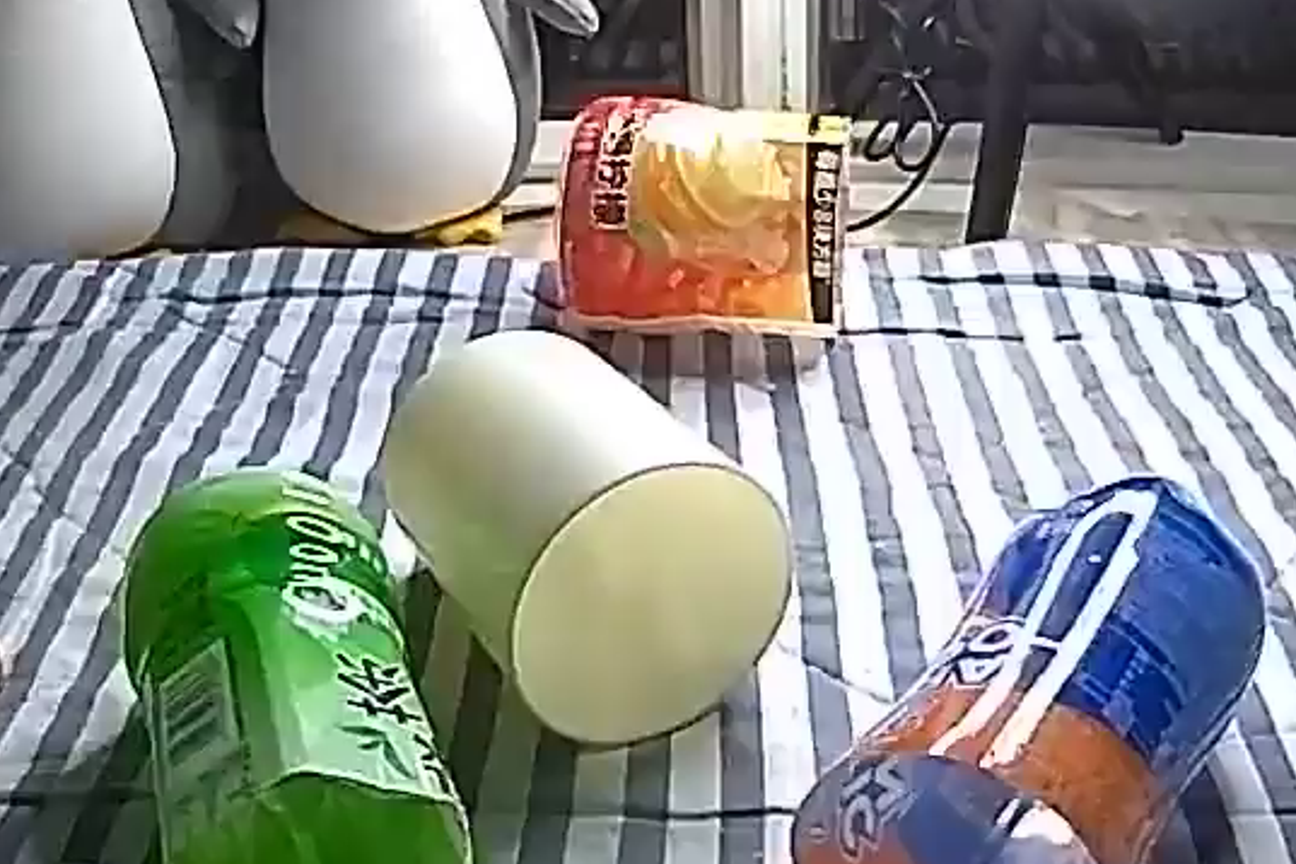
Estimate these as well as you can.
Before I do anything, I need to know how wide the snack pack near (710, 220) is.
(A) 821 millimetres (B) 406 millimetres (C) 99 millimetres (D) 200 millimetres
C

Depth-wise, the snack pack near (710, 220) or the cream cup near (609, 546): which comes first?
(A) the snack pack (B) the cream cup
B

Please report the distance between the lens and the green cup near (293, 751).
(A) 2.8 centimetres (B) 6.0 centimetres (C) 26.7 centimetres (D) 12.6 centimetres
C

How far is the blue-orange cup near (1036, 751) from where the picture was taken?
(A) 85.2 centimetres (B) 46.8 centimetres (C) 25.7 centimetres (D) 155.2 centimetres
C

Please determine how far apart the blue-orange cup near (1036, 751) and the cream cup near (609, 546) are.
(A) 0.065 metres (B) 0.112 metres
B

